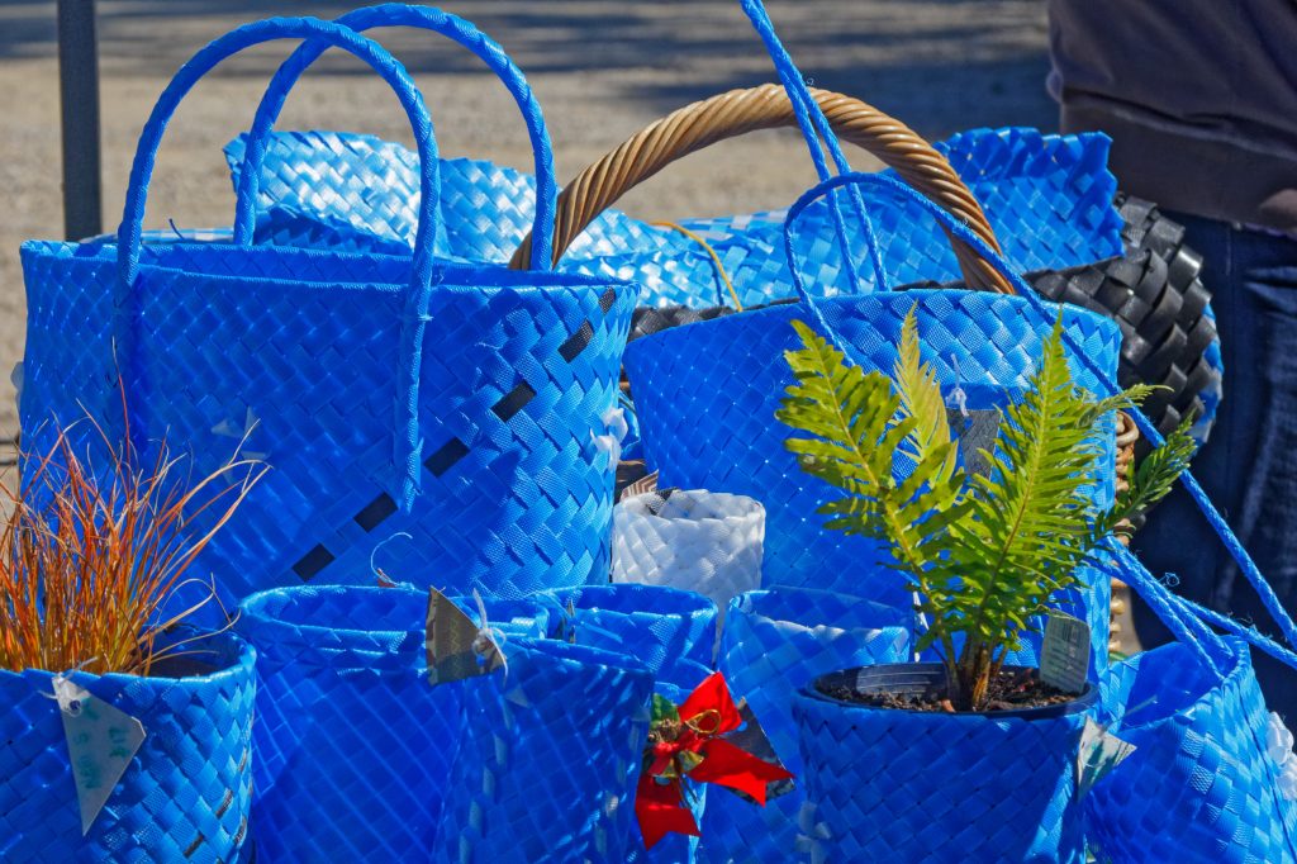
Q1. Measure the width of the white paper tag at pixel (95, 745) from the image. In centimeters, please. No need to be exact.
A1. About 4 centimeters across.

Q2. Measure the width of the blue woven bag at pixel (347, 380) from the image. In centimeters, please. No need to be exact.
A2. About 36 centimeters across.

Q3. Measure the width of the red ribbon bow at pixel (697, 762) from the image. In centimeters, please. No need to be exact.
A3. About 9 centimeters across.

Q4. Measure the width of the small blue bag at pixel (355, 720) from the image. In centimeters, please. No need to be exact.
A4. About 14 centimeters across.

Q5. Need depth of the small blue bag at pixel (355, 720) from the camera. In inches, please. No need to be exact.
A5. About 51 inches from the camera.

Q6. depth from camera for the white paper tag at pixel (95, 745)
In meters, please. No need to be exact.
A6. 1.22 meters from the camera.

